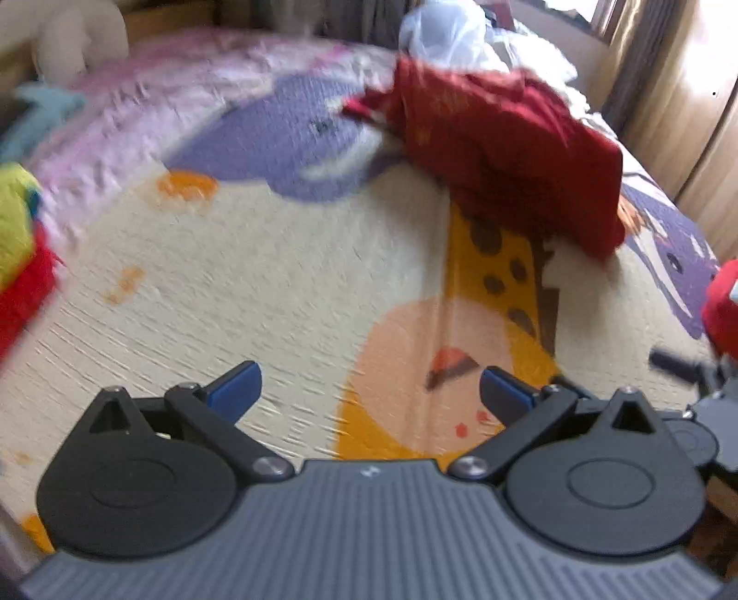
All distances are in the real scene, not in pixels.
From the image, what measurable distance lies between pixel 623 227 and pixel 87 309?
671mm

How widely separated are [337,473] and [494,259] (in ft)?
1.181

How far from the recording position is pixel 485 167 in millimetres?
419

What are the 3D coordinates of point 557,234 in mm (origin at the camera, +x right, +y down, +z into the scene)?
(272, -73, 439)

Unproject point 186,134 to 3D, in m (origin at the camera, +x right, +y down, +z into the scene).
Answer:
(-0.295, -0.242, 0.457)

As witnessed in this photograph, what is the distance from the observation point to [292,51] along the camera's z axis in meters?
0.897

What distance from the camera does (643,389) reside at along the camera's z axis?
11.27 inches

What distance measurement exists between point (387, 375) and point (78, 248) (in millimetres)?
366

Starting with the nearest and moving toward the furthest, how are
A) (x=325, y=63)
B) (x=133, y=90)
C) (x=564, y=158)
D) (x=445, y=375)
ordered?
(x=445, y=375) → (x=564, y=158) → (x=133, y=90) → (x=325, y=63)

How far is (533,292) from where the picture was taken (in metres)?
0.356

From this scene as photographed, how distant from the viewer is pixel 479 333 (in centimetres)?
30.9

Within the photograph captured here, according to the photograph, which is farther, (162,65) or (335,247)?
(162,65)

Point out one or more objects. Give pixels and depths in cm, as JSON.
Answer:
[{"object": "printed play mat", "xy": [276, 276], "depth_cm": 30.9}]

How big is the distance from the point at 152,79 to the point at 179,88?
0.503ft

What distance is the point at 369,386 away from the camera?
0.846 ft

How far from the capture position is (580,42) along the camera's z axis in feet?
4.329

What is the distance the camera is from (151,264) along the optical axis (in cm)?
29.1

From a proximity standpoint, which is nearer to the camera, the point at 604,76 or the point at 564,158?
the point at 564,158
